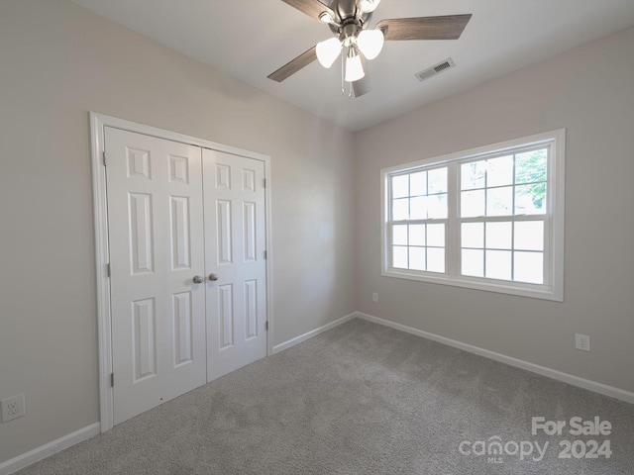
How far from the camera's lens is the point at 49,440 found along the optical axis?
1478mm

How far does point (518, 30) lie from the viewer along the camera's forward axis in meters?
1.78

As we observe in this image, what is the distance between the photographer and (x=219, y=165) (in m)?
2.22

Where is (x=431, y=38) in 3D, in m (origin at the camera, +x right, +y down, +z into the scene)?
(0.61, -1.07, 1.32)

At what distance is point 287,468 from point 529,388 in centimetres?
199

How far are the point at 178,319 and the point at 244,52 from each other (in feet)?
7.23

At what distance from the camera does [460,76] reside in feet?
7.63

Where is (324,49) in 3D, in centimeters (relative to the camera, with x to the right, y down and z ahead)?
(4, -99, 131)

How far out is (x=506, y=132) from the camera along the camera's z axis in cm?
233

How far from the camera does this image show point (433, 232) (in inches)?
117

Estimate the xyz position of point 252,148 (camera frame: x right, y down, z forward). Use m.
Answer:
(-0.64, -0.88, 2.45)

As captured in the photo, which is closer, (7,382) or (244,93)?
(7,382)

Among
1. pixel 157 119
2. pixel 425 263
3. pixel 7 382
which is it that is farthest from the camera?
pixel 425 263

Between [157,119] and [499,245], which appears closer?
[157,119]

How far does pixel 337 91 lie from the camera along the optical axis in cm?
253

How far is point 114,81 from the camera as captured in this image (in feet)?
5.51

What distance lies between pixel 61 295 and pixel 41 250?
0.95ft

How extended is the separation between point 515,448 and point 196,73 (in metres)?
3.48

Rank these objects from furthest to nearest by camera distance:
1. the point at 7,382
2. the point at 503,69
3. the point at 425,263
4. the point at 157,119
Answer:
the point at 425,263, the point at 503,69, the point at 157,119, the point at 7,382

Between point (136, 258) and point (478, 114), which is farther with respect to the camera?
point (478, 114)

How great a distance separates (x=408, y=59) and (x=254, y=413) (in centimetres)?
305

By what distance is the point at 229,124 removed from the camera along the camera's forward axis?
2285 millimetres

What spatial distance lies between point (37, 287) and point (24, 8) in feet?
5.18
